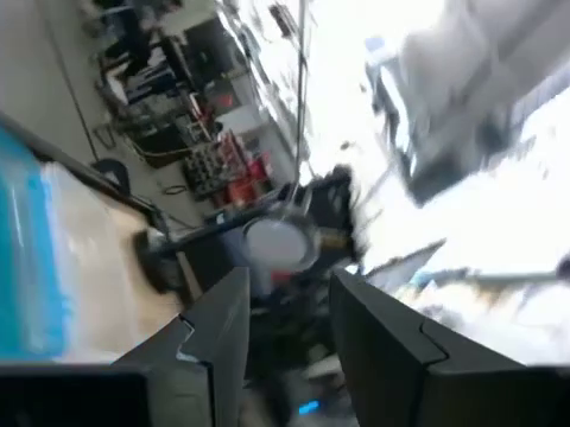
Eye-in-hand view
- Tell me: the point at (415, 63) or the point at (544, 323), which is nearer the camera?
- the point at (544, 323)
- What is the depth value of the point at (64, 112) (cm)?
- 239cm
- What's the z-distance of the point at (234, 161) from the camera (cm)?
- 363cm
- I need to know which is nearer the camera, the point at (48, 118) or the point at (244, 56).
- the point at (48, 118)
